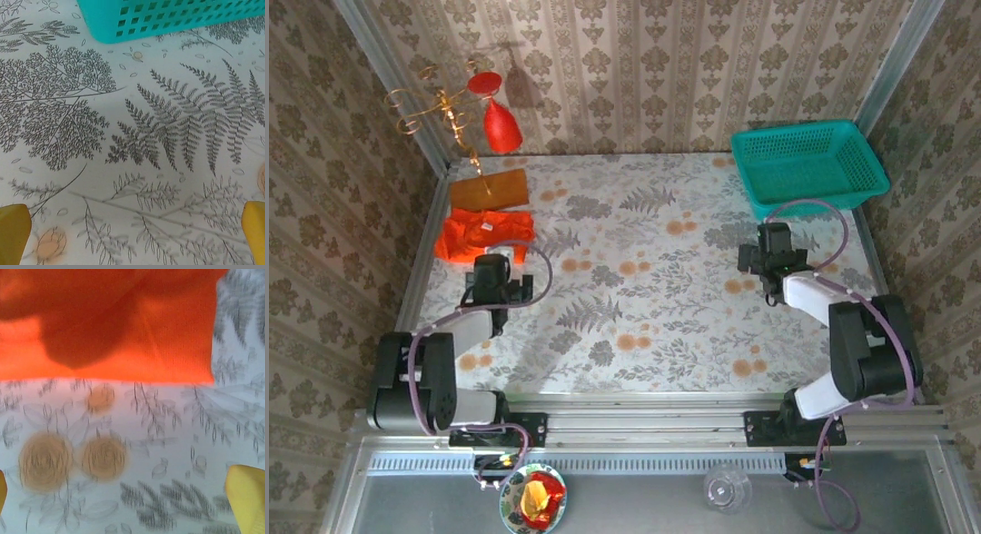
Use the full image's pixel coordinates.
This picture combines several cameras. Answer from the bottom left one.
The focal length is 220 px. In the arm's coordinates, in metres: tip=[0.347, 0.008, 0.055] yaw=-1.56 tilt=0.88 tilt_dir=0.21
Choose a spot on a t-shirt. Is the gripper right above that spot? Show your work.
T-shirt: at (98, 319)
Where the gripper would land: (130, 482)
Gap right in the image ≈ -0.005 m
Gap up in the image ≈ 0.079 m
Image right, in the arm's axes = (cos(yaw), sin(yaw)) = (cos(-1.56), sin(-1.56)) = (0.011, -1.000)
Image up, in the arm's axes = (-sin(yaw), cos(yaw)) = (1.000, 0.011)
Move = gap right × image right + gap up × image up = -0.005 × (0.011, -1.000) + 0.079 × (1.000, 0.011) = (0.079, 0.006) m
Target = tip + move = (0.347, 0.008) + (0.079, 0.006) = (0.426, 0.014) m
Length of the move = √(0.079² + 0.006²) = 0.079 m
Lined up (within 0.02 m)? 0.079 ≥ 0.02, so no
